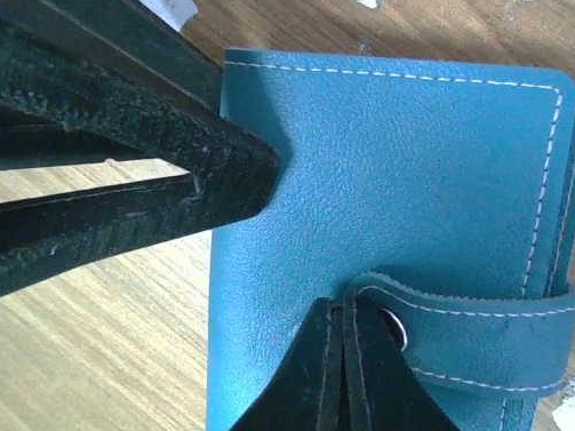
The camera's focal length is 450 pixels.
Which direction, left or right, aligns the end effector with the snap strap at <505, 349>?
right
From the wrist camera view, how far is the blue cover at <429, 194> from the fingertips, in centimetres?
3 cm
